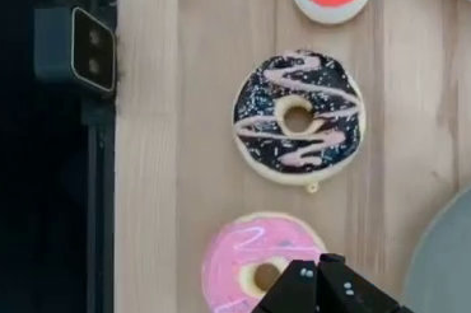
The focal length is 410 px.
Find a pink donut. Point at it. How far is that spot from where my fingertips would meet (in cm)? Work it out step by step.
Where the fingertips would meet: at (314, 269), depth ≈ 10.9 cm
Pink donut: at (267, 237), depth ≈ 24.7 cm
Ahead = object depth - fingertip depth = 24.7 - 10.9 = 13.8 cm
Right of the fingertips ≈ -1.5 cm
Down from the fingertips ≈ 0.4 cm
Total distance = sqrt(ahead^2 + right^2 + down^2) = sqrt(13.8^2 + (-1.5)^2 + 0.4^2) = 13.9 cm
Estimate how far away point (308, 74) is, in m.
0.244
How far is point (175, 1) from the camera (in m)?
0.282
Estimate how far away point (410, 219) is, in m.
0.266
